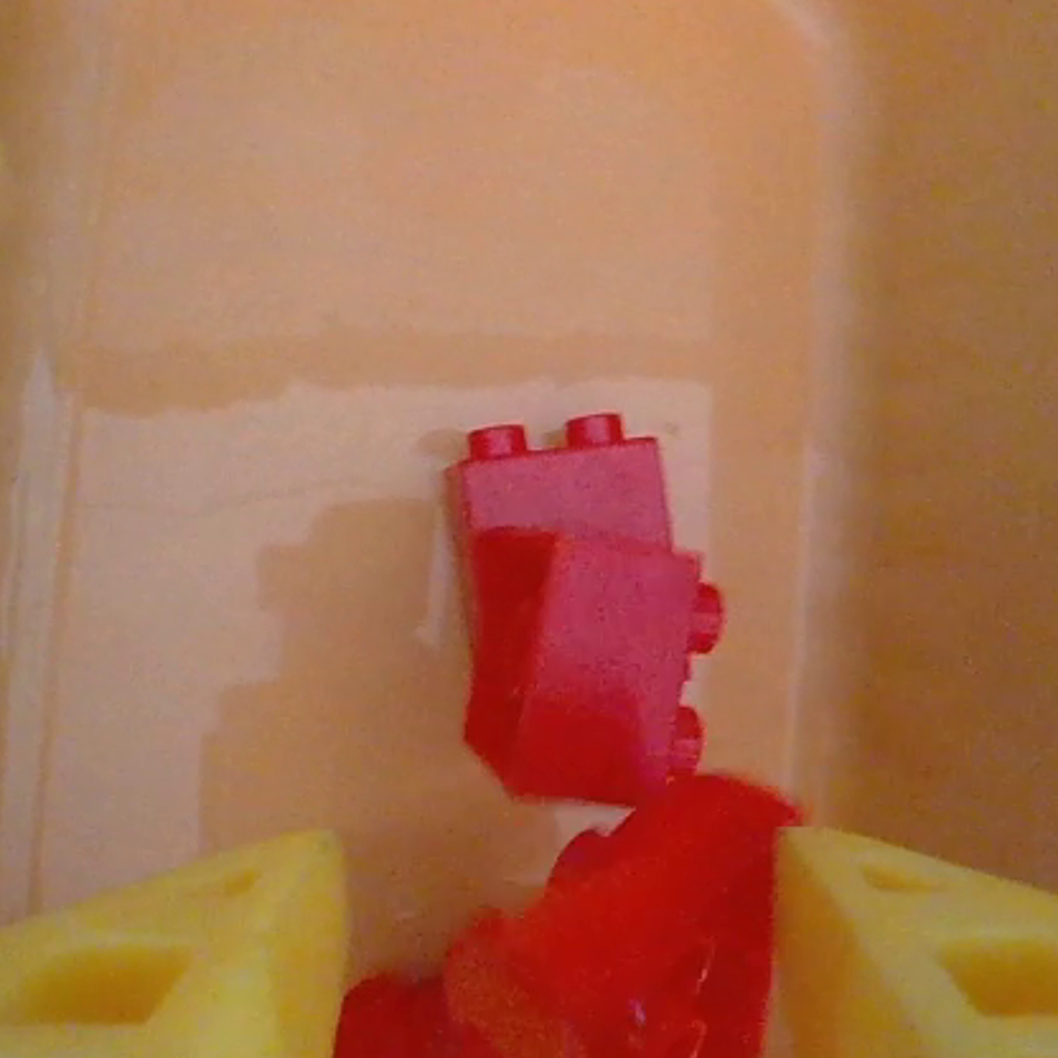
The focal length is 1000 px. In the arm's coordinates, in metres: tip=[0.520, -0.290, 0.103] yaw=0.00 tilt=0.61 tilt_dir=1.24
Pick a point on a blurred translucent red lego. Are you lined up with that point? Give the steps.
Blurred translucent red lego: at (632, 949)
Spot straight below the gripper: (460, 776)
Gap right in the image ≈ 0.008 m
Gap up in the image ≈ -0.008 m
Image right, in the arm's axes = (cos(yaw), sin(yaw)) = (cos(0.00), sin(0.00)) = (1.000, 0.000)
Image up, in the arm's axes = (-sin(yaw), cos(yaw)) = (0.000, 1.000)
Move = gap right * image right + gap up * image up = 0.008 * (1.000, 0.000) + (-0.008) * (0.000, 1.000) = (0.008, -0.008) m
New position = tip + move = (0.520, -0.290) + (0.008, -0.008) = (0.528, -0.298) m
Distance to move = sqrt(0.008^2 + (-0.008)^2) = 0.011 m
Lined up (within 0.02 m)? 0.011 < 0.02, so yes
